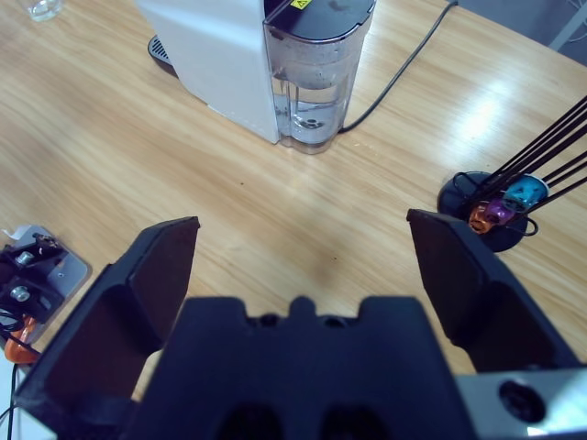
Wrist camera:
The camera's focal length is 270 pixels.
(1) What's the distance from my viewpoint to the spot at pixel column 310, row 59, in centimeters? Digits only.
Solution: 24.0
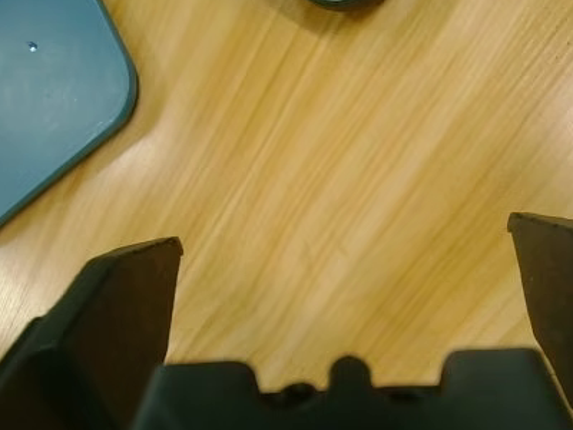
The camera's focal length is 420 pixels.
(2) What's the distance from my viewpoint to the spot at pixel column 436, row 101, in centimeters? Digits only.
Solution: 24.0
